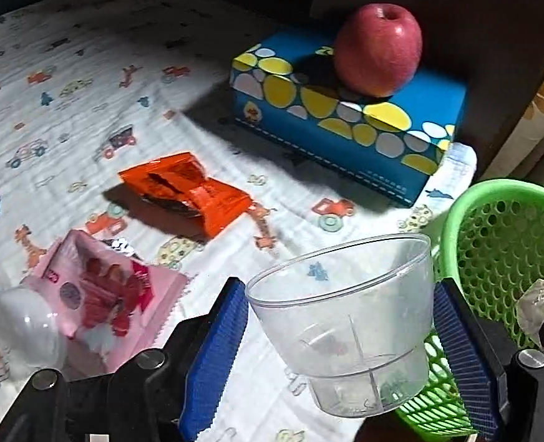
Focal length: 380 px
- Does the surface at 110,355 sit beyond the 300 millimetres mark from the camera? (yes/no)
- no
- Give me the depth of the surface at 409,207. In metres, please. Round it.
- I'd say 0.37 metres.
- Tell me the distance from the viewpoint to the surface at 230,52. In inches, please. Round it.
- About 21 inches from the camera.
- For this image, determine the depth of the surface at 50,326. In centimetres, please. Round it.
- 22 centimetres from the camera.
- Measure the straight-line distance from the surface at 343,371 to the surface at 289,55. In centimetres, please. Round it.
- About 34 centimetres, straight-line.
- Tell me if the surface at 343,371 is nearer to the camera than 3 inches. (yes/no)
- no
